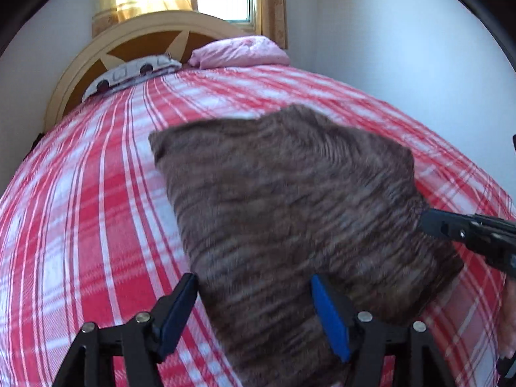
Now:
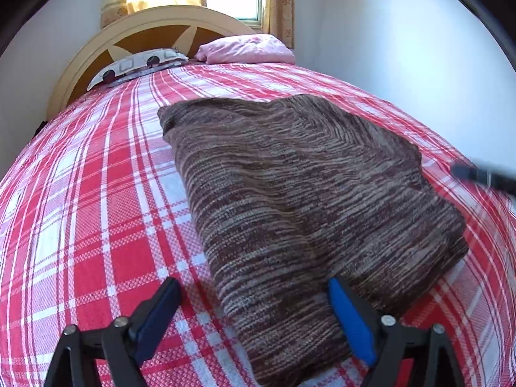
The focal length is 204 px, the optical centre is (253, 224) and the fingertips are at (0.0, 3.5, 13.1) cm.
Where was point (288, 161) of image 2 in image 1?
[276, 189]
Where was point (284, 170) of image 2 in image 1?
[272, 200]
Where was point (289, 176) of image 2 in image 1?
[277, 206]
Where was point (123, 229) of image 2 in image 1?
[124, 263]
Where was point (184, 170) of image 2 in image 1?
[177, 205]
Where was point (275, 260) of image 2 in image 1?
[260, 298]
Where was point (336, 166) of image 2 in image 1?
[324, 191]
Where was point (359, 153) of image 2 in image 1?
[347, 173]
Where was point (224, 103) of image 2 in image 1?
[212, 125]
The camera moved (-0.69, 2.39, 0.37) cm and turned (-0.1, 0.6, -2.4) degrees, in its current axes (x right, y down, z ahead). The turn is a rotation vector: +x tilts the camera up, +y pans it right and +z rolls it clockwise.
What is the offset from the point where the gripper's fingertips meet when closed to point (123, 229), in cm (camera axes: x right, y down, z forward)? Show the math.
Match in image 1: (124, 263)
Lens distortion: too large to triangulate
Depth: about 14.2 cm
Right of the camera: about -10.5 cm
Down from the camera: about 0.4 cm
From the fingertips = (right, down, depth) - fingertips = (-10.5, 0.4, 14.2) - (0.0, 3.5, 13.1) = (-10.5, -3.1, 1.1) cm
Between the fingers? no
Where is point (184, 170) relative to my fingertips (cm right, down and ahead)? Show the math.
Match in image 1: (177, 205)
Lens distortion: too large to triangulate
Depth: about 13.7 cm
Right of the camera: about -4.9 cm
Down from the camera: about -3.9 cm
From the fingertips = (right, down, depth) - fingertips = (-4.9, -3.9, 13.7) - (0.0, 3.5, 13.1) = (-4.9, -7.4, 0.6) cm
Between the fingers? no
